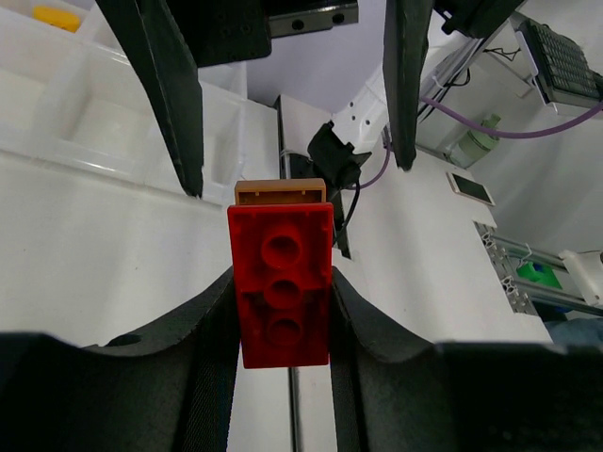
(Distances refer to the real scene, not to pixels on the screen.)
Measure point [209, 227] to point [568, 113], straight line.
62.0 cm
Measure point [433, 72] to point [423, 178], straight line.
24.6 cm
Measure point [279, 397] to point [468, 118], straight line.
90.6 cm
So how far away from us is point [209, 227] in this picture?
52.4 cm
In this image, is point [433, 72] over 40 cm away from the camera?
yes
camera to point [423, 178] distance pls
91.2 cm
